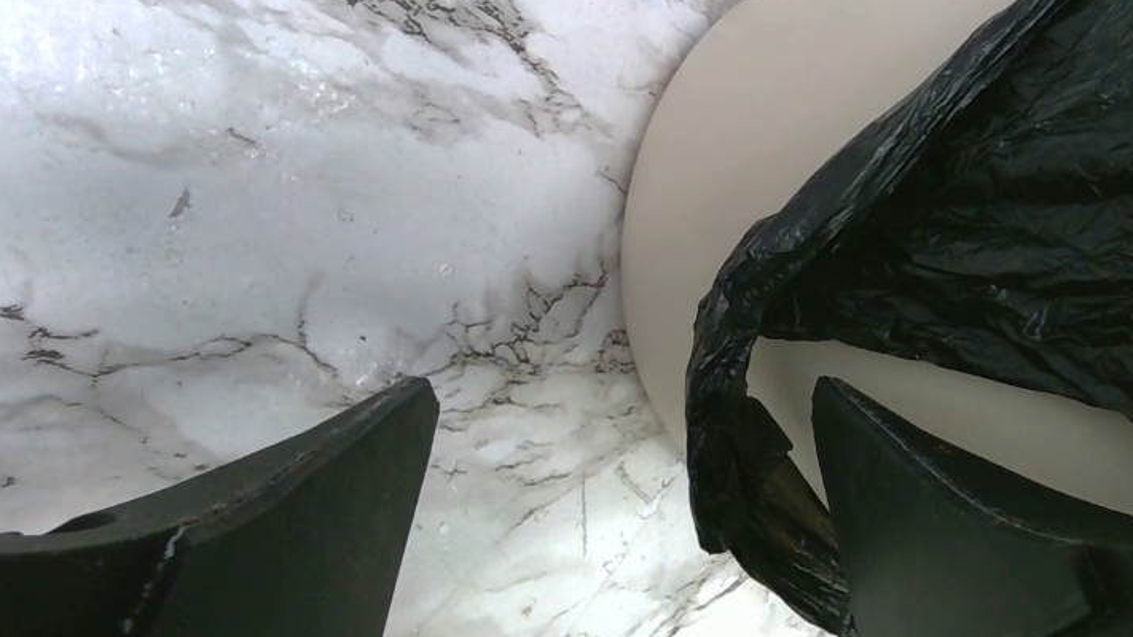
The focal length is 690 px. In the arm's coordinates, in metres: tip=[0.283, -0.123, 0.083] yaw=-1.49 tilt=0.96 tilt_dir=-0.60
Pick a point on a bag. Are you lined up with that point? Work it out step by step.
Bag: at (1054, 234)
Going straight down, the gripper lands at: (465, 338)
Offset right in the image ≈ 0.039 m
Offset up in the image ≈ 0.036 m
Image right, in the arm's axes = (cos(yaw), sin(yaw)) = (cos(-1.49), sin(-1.49)) = (0.081, -0.997)
Image up, in the arm's axes = (-sin(yaw), cos(yaw)) = (0.997, 0.081)
Move = offset right × image right + offset up × image up = 0.039 × (0.081, -0.997) + 0.036 × (0.997, 0.081) = (0.039, -0.036) m
New position = tip + move = (0.283, -0.123) + (0.039, -0.036) = (0.322, -0.159) m
Length of the move = √(0.039² + (-0.036)²) = 0.053 m
Lined up (within 0.02 m)? 0.053 ≥ 0.02, so no
